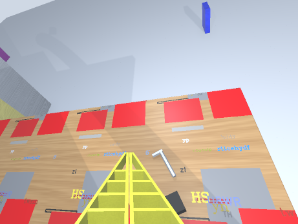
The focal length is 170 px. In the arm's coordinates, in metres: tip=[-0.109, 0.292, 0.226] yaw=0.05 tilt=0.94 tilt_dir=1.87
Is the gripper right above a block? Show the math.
Block: pixel (176, 202)
Going straight down, the gripper lands at: (173, 208)
Gap right in the image ≈ 0.007 m
Gap up in the image ≈ 0.008 m
Image right, in the arm's axes = (cos(yaw), sin(yaw)) = (cos(0.05), sin(0.05)) = (0.999, 0.050)
Image up, in the arm's axes = (-sin(yaw), cos(yaw)) = (-0.050, 0.999)
Move = gap right × image right + gap up × image up = 0.007 × (0.999, 0.050) + 0.008 × (-0.050, 0.999) = (0.007, 0.008) m
Target = tip + move = (-0.109, 0.292) + (0.007, 0.008) = (-0.102, 0.300) m
Distance to move = √(0.007² + 0.008²) = 0.011 m
Lined up (within 0.02 m)? 0.011 < 0.02, so yes
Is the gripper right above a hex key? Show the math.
Hex key: pixel (165, 162)
Going straight down, the gripper lands at: (173, 208)
Gap right in the image ≈ -0.003 m
Gap up in the image ≈ 0.093 m
Image right, in the arm's axes = (cos(yaw), sin(yaw)) = (cos(0.05), sin(0.05)) = (0.999, 0.050)
Image up, in the arm's axes = (-sin(yaw), cos(yaw)) = (-0.050, 0.999)
Move = gap right × image right + gap up × image up = -0.003 × (0.999, 0.050) + 0.093 × (-0.050, 0.999) = (-0.008, 0.093) m
Target = tip + move = (-0.109, 0.292) + (-0.008, 0.093) = (-0.117, 0.385) m
Distance to move = √((-0.008)² + 0.093²) = 0.093 m
Lined up (within 0.02 m)? 0.093 ≥ 0.02, so no
